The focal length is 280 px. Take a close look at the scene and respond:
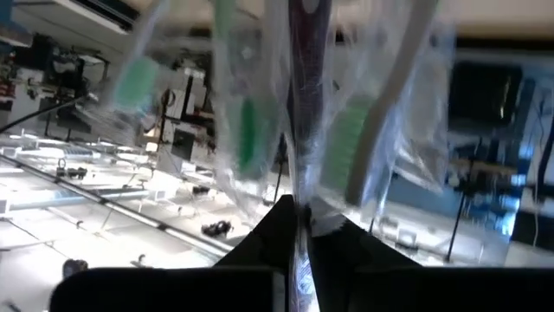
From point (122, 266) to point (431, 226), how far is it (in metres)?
3.687

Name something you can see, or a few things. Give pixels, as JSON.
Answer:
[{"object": "wrapped brush", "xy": [302, 130]}]

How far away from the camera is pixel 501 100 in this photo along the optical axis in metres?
2.258

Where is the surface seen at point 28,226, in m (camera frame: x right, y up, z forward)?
(-3.182, -0.862, 3.528)

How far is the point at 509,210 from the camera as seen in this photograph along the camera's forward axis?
282.1cm

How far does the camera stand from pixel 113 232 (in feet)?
12.114

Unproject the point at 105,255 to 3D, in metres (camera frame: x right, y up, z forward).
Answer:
(-2.091, -1.158, 3.339)

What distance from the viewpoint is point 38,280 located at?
2.829 metres

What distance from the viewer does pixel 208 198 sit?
174.04 inches

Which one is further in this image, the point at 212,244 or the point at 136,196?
the point at 136,196

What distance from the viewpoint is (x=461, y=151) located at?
115.01 inches

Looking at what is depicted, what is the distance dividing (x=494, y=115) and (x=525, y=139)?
24.03 inches

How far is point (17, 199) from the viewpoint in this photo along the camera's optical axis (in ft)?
12.088

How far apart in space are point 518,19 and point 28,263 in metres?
4.210

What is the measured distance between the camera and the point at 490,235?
9.782 ft

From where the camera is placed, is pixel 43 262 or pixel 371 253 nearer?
pixel 371 253

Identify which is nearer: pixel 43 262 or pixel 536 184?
pixel 536 184

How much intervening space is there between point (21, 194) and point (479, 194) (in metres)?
5.686
